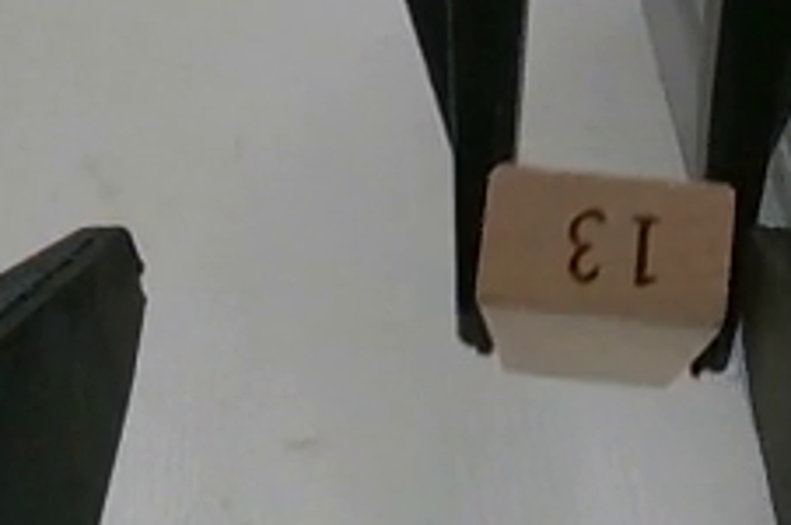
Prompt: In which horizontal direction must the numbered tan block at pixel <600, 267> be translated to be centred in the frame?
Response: left

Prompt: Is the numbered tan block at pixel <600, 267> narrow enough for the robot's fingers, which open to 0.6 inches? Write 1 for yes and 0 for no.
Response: 0

